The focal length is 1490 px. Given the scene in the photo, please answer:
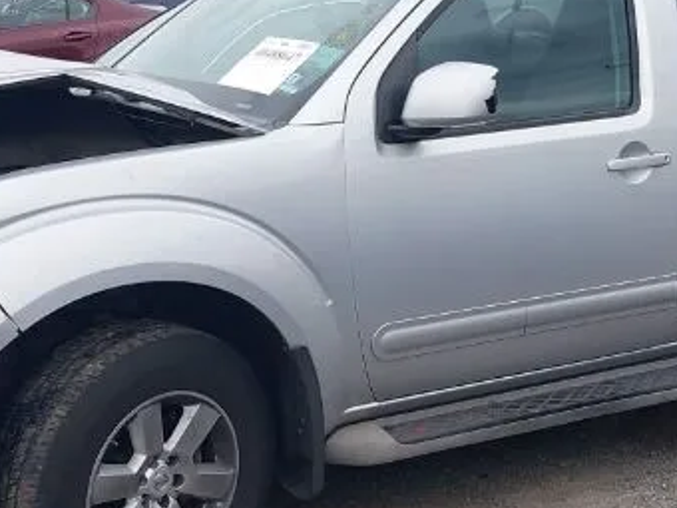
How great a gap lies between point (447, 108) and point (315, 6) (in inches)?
31.8

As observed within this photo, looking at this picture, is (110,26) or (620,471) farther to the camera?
(110,26)

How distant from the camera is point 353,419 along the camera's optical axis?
14.1ft

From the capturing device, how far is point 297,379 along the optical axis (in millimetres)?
4136

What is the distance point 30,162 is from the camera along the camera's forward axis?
4.25 m

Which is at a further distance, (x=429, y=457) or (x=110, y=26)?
(x=110, y=26)

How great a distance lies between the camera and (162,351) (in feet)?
12.6

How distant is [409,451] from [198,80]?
1.37 meters

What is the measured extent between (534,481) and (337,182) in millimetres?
1411

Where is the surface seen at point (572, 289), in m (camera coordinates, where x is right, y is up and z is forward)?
(0.72, -0.11, 4.57)

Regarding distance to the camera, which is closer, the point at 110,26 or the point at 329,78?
the point at 329,78

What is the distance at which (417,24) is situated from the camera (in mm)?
4354

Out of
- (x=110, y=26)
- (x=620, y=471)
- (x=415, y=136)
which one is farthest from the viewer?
(x=110, y=26)

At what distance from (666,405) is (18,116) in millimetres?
2814

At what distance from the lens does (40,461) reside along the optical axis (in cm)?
368

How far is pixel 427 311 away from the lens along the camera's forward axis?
4316 mm

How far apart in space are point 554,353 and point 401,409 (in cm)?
55

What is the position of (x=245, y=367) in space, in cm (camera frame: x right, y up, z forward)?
(-25, -31, 407)

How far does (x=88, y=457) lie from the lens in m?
3.74

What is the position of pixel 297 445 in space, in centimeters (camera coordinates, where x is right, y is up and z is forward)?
(-11, -54, 417)

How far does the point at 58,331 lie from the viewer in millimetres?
3950

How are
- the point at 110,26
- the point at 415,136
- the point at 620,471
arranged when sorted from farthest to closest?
the point at 110,26 → the point at 620,471 → the point at 415,136

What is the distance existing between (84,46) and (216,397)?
934 cm
